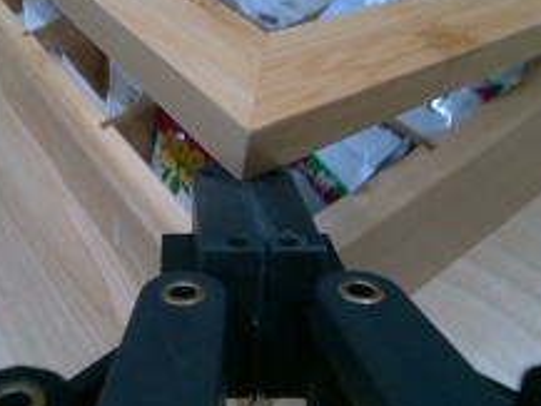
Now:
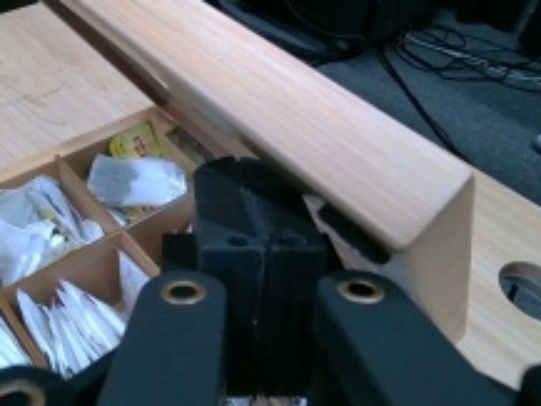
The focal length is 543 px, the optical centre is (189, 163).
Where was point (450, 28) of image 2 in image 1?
out of view
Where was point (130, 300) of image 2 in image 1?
out of view
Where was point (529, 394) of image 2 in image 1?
on the gripper
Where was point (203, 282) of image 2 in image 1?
on the gripper
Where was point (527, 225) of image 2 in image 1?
out of view
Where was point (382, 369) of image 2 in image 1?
on the gripper
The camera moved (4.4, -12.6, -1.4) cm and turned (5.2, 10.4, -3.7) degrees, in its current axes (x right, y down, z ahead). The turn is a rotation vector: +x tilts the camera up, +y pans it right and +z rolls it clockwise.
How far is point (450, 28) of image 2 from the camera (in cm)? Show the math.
Same point in image 1: out of view, so can't triangulate
Estimated depth ≈ 203.0 cm
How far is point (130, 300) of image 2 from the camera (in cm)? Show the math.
Same point in image 1: out of view, so can't triangulate
Estimated depth ≈ 27.8 cm
